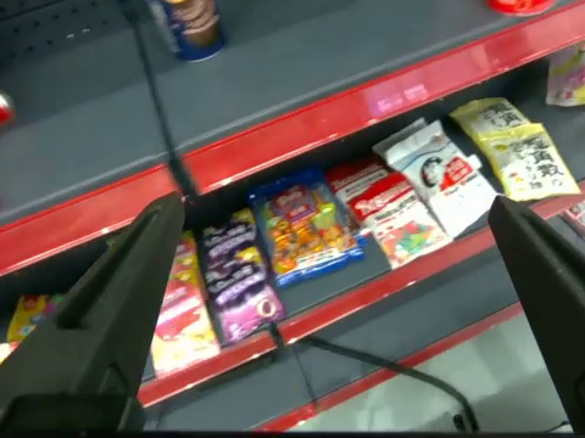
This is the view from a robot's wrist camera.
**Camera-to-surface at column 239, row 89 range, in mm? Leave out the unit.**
412

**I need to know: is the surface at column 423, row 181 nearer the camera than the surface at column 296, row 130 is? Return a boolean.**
False

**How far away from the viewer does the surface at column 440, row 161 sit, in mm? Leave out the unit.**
787

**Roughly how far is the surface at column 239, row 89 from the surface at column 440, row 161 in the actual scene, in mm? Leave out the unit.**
511

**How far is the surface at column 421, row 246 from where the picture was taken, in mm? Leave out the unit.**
721

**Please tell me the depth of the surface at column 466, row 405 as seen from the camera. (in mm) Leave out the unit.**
996

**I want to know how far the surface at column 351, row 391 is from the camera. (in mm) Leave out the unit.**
1002

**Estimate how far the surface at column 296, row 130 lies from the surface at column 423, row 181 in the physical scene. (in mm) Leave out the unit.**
459

